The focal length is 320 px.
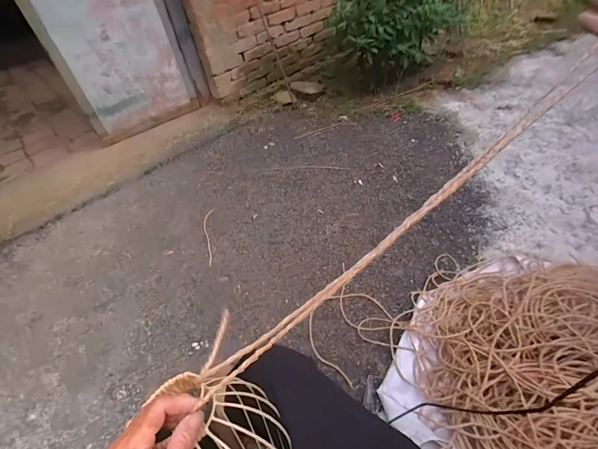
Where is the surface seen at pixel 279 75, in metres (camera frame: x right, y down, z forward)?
(-0.145, -1.089, 2.322)

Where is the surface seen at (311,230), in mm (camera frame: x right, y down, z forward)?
(52, 23, 1302)

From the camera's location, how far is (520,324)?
776mm

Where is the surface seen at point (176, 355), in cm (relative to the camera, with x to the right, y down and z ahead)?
(-37.7, 40.4, 98.2)

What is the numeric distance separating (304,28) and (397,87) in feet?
2.674

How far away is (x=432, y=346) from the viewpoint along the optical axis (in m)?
0.907

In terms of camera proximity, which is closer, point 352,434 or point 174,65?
point 352,434

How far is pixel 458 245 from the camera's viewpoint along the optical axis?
121.7 cm

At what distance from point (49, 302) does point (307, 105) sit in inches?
72.95

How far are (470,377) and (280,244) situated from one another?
75.3 cm

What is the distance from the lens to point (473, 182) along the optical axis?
147.2cm

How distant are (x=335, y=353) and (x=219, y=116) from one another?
1.758 meters

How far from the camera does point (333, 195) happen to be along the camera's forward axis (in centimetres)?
149.4

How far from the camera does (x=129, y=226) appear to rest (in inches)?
56.45

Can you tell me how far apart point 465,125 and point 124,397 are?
2089 millimetres

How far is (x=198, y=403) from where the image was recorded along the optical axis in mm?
312

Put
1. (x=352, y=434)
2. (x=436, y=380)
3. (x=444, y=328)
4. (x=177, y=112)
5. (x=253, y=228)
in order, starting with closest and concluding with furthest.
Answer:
(x=352, y=434), (x=436, y=380), (x=444, y=328), (x=253, y=228), (x=177, y=112)

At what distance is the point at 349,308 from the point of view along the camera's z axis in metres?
1.047

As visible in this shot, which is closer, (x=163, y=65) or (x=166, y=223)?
(x=166, y=223)

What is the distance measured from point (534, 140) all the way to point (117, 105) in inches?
93.62

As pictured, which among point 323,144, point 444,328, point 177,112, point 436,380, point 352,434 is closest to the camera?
point 352,434

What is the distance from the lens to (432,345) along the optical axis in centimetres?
91.0

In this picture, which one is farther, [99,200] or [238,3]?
[238,3]
